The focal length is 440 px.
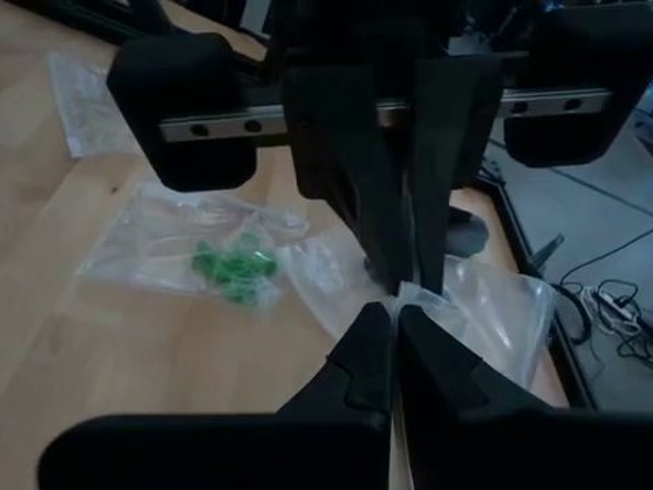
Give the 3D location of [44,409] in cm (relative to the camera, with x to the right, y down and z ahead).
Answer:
(-16.5, 9.6, 26.2)

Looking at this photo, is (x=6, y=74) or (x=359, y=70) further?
(x=6, y=74)

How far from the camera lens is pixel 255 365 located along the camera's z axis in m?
0.334

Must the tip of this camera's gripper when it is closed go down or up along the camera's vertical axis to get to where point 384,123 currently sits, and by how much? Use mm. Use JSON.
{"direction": "up", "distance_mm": 63}

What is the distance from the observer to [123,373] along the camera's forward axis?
29.3 cm

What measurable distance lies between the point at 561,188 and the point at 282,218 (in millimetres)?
2882

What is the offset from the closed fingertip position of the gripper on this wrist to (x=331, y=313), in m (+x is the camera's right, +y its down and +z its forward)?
(-0.010, 0.042, 0.286)

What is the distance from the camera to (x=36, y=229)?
335mm

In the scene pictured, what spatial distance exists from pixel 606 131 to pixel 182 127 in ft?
0.538

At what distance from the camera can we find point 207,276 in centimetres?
36.4

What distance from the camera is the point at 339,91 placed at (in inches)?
5.71

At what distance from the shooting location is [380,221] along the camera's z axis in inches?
5.28

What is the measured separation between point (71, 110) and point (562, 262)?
2.276 m

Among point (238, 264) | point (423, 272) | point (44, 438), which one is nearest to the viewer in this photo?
point (423, 272)

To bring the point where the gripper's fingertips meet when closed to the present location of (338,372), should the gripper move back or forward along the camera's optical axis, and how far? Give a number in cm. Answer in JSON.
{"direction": "back", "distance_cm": 3.9}

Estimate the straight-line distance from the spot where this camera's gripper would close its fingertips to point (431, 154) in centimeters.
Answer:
6.2

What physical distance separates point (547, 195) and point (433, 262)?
2.890 metres

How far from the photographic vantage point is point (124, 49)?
6.21 inches

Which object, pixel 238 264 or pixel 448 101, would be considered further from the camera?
pixel 238 264

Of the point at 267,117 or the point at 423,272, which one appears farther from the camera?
the point at 267,117

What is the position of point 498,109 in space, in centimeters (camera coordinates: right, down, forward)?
(6.5, -5.1, 16.3)

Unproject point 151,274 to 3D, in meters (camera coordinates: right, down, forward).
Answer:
(-0.135, 0.023, 0.347)

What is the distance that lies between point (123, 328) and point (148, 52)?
21.6cm

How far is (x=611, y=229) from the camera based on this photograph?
2712 mm

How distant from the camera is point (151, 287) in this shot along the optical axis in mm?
341

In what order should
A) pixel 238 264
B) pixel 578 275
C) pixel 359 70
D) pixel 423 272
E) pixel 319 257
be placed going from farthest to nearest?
pixel 578 275, pixel 319 257, pixel 238 264, pixel 359 70, pixel 423 272

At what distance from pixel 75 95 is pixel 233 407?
1.137ft
